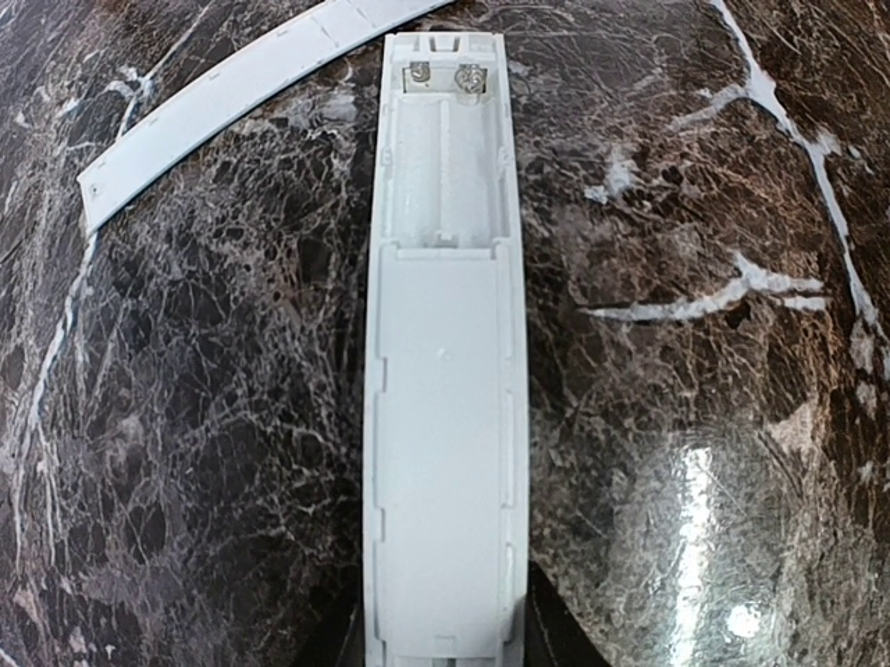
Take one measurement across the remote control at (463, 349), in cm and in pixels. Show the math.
Physical span ≈ 2.9 cm
Edges: (366, 349), (526, 349)
Span in the image = 526 - 366 = 160 px
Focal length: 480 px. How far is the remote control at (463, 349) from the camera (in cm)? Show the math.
Depth = focal length * physical span / span in the image = 480 * 2.9 / 160 = 8.7 cm
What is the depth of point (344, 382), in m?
0.109
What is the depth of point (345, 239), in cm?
11.6
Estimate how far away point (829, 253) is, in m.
0.100
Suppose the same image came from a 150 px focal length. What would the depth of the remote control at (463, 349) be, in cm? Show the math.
Depth = focal length * physical span / span in the image = 150 * 2.9 / 160 = 2.7 cm
